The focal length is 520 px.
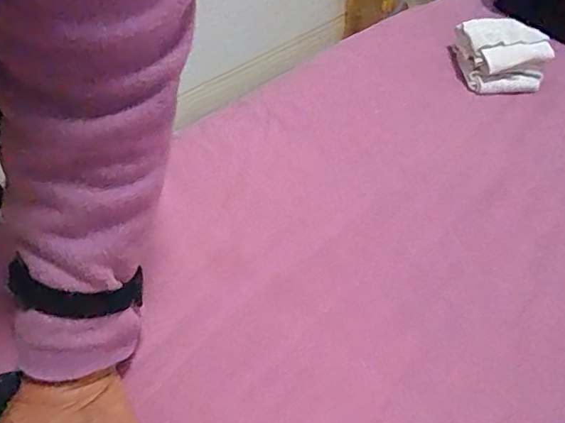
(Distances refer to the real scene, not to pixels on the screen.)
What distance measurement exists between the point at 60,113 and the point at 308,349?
24.1 cm

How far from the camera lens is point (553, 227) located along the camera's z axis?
0.51 meters

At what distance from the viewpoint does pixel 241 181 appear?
1.748 feet

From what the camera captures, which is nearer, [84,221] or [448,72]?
[84,221]

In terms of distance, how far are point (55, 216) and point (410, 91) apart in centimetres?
55.2

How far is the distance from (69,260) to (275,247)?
0.657ft

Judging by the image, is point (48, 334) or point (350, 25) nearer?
point (48, 334)

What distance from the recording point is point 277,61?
188.5 centimetres

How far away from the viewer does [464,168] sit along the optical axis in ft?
1.97

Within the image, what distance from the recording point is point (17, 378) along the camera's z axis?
38.0 cm

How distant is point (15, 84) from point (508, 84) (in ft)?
2.03

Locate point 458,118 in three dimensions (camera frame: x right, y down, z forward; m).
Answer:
(0.233, -0.123, 0.672)

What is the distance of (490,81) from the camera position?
0.68 m

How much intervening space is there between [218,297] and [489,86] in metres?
0.47

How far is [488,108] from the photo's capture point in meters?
0.67

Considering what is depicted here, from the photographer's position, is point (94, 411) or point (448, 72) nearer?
point (94, 411)

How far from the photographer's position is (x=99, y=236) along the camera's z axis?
305mm

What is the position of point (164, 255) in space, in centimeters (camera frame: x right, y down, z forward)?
(-10.0, 3.8, 44.8)

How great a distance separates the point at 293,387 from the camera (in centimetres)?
37.9

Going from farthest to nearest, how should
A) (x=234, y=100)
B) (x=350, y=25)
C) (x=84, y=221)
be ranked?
(x=350, y=25) → (x=234, y=100) → (x=84, y=221)

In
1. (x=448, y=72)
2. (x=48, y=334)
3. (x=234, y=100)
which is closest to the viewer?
(x=48, y=334)

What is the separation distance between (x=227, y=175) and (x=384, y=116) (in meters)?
0.26

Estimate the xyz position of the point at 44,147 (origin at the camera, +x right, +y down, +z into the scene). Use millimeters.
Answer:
(-123, -33, 278)
